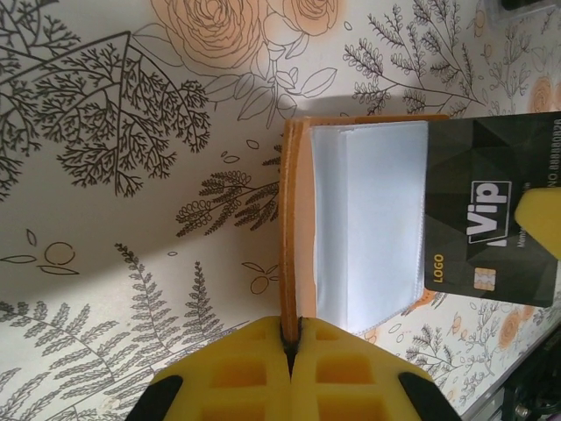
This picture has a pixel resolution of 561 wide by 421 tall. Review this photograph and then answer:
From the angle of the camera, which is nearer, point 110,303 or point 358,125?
point 110,303

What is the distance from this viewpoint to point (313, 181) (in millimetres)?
132

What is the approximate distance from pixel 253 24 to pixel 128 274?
0.313 ft

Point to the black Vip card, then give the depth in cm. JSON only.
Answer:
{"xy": [491, 210], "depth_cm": 15.1}

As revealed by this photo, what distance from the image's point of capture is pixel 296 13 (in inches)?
5.01

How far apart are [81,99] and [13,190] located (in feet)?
0.101

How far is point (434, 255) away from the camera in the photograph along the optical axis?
170mm

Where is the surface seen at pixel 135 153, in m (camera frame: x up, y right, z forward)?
(0.018, -0.046, 0.106)

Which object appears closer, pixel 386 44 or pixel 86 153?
pixel 86 153

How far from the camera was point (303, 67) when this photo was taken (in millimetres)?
134

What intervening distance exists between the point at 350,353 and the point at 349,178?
76 millimetres

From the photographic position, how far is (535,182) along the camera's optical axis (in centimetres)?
14.0

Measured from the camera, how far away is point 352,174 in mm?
133

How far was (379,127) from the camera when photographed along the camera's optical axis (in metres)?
0.139

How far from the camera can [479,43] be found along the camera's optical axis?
19.6 centimetres

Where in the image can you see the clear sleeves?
(372,219)

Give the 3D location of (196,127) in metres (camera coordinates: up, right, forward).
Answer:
(0.028, -0.029, 0.115)

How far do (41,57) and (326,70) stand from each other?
0.098 metres

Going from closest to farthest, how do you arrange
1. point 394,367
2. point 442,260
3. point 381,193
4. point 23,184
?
1. point 394,367
2. point 23,184
3. point 381,193
4. point 442,260
